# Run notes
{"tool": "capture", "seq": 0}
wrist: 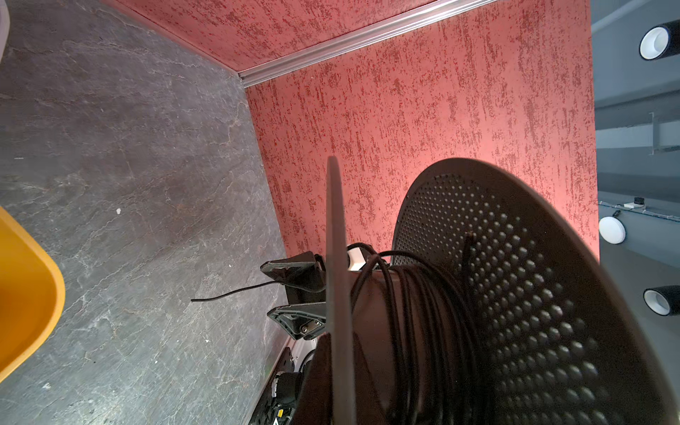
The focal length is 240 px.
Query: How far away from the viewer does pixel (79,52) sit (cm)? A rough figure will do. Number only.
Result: 31
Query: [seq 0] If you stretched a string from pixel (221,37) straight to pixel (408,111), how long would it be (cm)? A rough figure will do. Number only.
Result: 51
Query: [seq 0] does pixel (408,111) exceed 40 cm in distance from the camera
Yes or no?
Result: yes
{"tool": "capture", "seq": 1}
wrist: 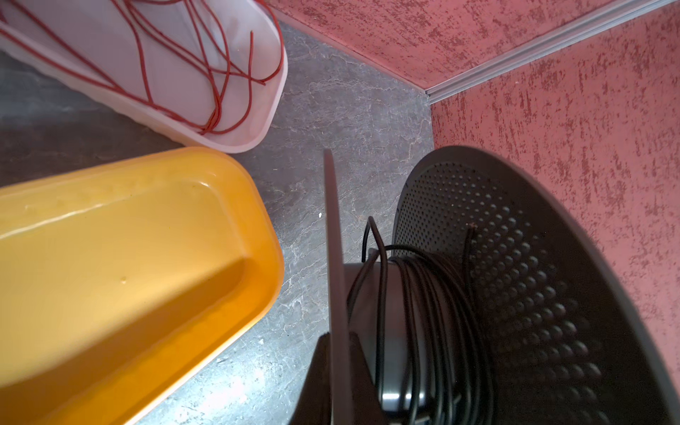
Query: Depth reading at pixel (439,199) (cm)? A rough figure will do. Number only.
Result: 14
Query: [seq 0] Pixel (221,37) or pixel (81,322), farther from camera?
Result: pixel (221,37)
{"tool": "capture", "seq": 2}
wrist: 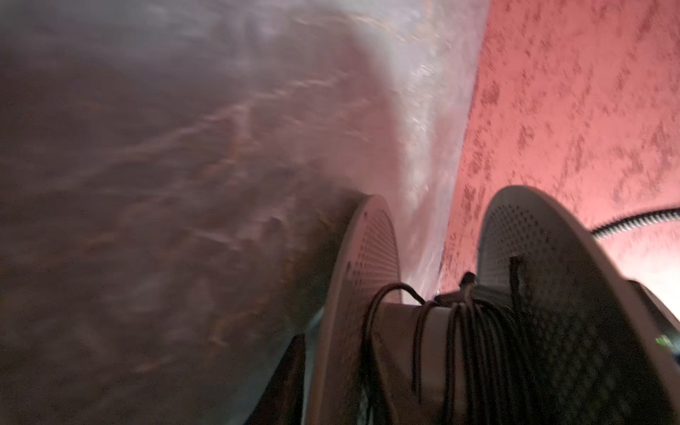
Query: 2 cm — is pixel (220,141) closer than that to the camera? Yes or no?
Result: no
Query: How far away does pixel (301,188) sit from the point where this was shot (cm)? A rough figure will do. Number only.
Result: 9
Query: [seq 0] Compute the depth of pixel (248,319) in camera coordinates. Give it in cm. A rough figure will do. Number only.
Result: 55
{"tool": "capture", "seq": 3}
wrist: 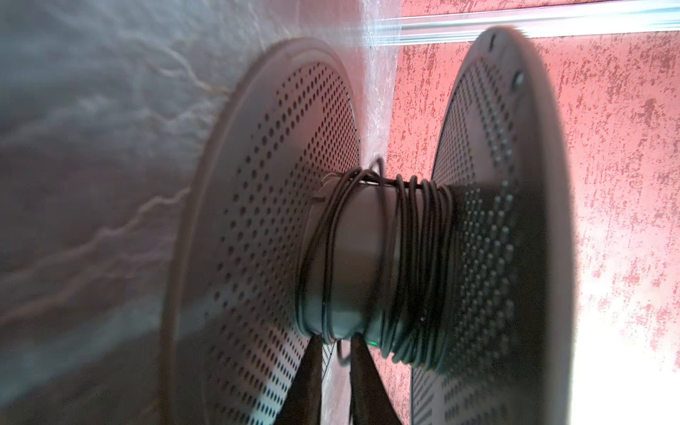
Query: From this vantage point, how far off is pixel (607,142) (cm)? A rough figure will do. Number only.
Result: 44
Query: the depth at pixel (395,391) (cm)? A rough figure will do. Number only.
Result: 59
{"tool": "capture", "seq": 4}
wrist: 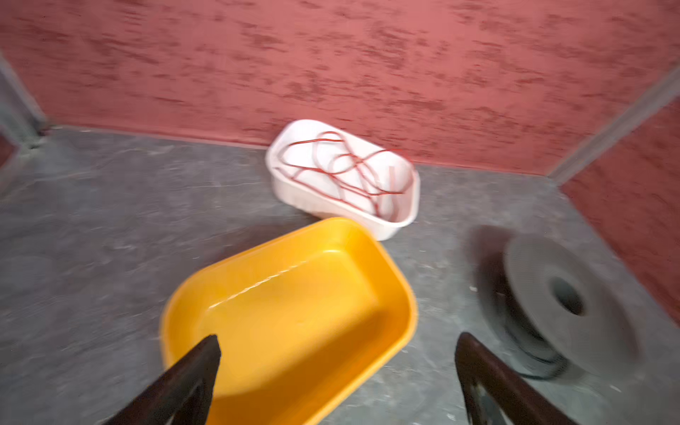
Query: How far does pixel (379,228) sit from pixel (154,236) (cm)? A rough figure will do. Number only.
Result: 31
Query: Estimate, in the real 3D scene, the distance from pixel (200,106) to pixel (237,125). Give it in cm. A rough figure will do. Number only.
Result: 7
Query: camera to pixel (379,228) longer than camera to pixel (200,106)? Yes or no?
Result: no
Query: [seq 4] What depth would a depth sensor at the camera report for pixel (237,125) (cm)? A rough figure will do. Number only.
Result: 45
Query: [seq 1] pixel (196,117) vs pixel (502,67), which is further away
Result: pixel (502,67)
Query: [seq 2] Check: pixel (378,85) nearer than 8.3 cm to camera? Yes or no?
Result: no
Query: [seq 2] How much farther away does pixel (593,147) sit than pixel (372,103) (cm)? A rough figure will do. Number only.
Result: 31
